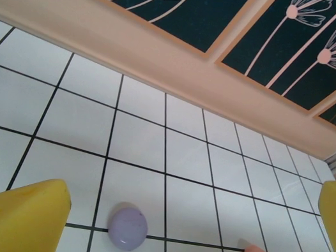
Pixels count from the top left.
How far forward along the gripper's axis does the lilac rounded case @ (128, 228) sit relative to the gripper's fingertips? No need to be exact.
0.13 metres
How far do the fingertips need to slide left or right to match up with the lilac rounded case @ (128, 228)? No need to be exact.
left: 0.08 metres
